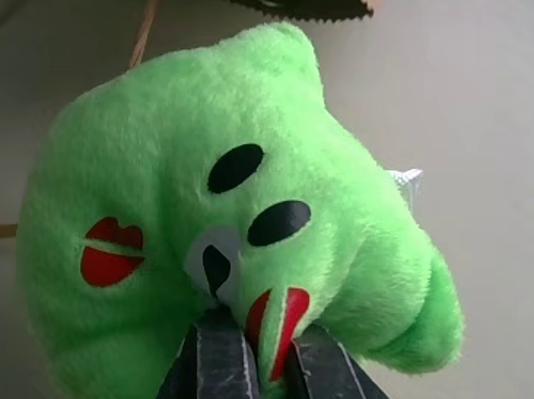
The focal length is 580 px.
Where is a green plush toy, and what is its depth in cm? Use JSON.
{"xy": [200, 181], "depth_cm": 9.4}
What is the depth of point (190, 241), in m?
0.093
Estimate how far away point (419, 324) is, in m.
0.098
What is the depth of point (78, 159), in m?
0.104
